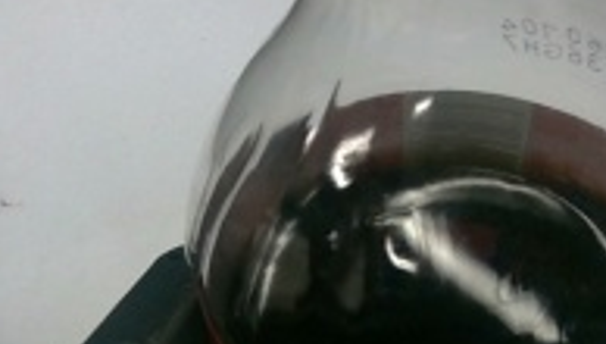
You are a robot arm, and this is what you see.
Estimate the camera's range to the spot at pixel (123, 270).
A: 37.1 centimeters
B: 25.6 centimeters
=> B
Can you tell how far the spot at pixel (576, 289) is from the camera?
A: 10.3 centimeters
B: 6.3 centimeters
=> B
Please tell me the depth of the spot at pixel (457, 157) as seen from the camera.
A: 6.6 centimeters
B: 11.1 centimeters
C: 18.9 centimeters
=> A
